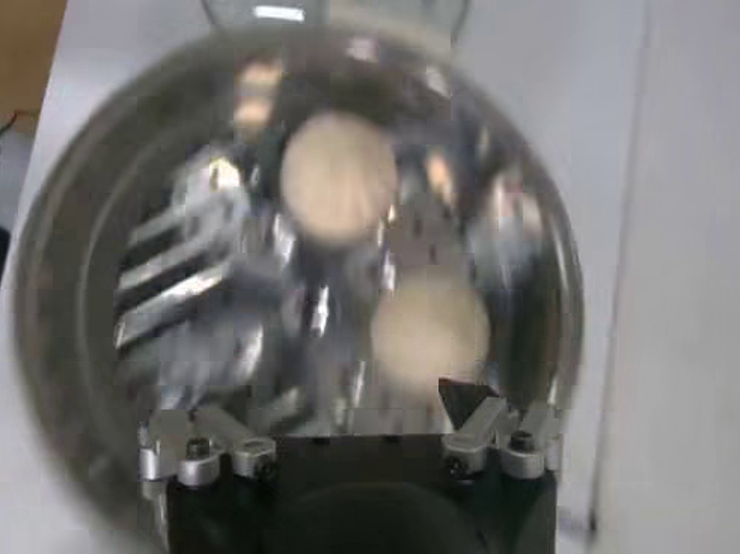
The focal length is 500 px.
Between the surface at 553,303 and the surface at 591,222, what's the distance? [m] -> 0.295 m
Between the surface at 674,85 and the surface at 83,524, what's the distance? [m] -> 0.750 m
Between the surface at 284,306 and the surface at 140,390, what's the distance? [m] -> 0.105 m
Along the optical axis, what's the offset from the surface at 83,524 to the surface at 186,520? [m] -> -0.289 m
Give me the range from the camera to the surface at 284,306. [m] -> 0.323 m
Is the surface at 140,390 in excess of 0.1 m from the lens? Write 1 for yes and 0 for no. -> 1
